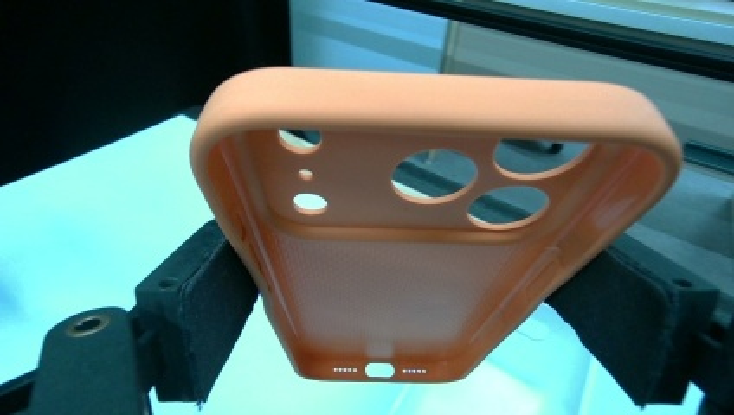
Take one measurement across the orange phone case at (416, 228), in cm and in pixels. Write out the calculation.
Real size ≈ 7.2 cm
Opposite edges: (217, 219), (614, 238)
Apparent size = √((614 − 217)² + (238 − 219)²) = 397 px
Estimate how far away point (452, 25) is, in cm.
128.2
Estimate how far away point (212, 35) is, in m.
1.209
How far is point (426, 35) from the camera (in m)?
1.339
